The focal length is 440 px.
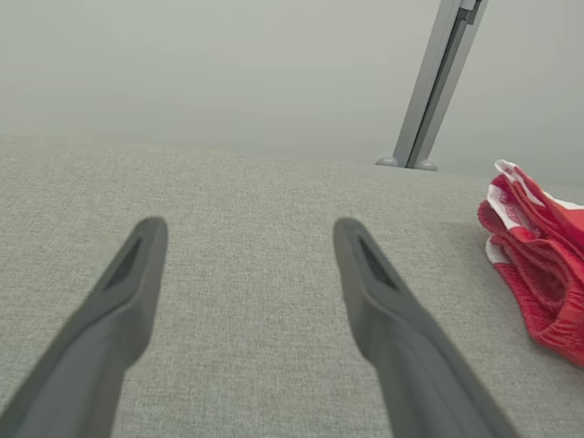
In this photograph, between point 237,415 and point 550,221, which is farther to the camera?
point 550,221

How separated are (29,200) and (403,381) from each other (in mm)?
333

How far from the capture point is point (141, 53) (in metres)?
0.649

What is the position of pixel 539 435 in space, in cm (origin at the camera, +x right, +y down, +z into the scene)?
(11.9, 10.4, 21.9)

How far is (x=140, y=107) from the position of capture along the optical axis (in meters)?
0.698

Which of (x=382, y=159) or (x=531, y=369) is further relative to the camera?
(x=382, y=159)

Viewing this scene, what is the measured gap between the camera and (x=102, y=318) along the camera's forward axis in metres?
0.073

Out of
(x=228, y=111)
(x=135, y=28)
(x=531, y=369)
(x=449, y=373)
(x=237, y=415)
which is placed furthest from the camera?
(x=228, y=111)

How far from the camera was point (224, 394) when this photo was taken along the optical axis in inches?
8.31

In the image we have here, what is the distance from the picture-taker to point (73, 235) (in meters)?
0.289

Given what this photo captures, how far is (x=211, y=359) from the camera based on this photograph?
22.5 cm

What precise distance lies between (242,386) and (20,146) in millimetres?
343

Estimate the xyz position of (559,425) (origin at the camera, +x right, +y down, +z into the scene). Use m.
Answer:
(0.132, 0.103, 0.225)

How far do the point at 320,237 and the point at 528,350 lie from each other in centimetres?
14.4

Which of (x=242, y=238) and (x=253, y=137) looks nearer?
(x=242, y=238)

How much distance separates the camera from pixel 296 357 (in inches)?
9.22

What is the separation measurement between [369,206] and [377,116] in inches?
15.36

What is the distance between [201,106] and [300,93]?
16.3 cm

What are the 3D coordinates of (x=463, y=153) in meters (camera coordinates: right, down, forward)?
(0.296, -0.114, 0.773)

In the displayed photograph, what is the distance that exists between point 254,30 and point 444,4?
0.278 meters

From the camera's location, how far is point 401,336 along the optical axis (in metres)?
0.076

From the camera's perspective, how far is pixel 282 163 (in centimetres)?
43.5

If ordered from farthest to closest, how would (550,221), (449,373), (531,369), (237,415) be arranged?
(550,221) > (531,369) > (237,415) > (449,373)
